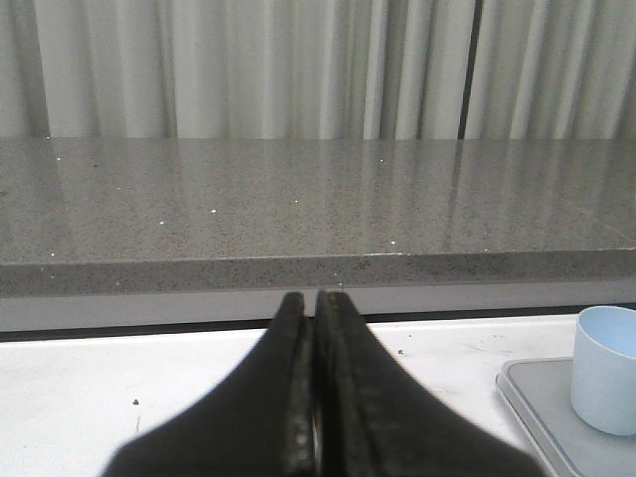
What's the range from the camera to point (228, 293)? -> About 56.9 cm from the camera.
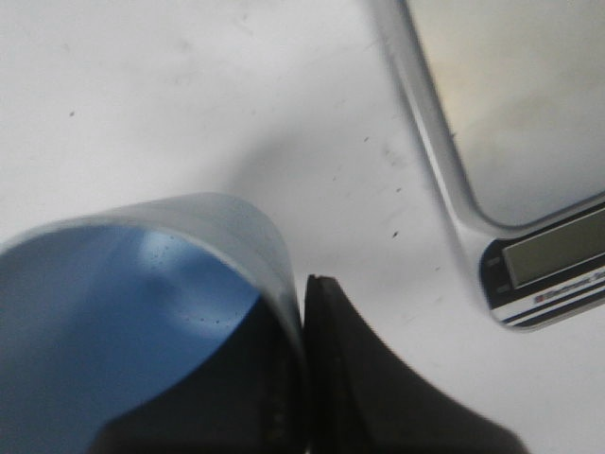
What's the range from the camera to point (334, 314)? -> About 9.5 cm from the camera.
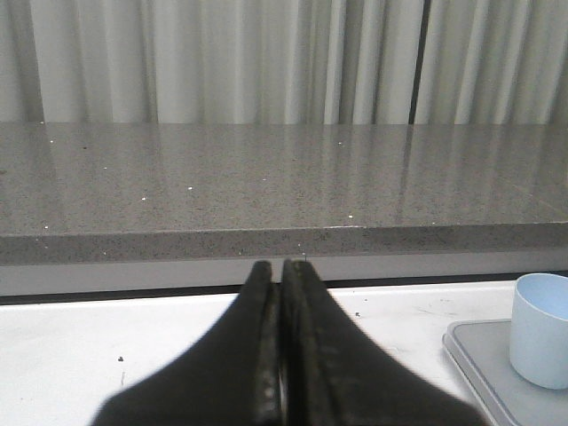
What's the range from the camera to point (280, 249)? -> About 57.2 cm from the camera.
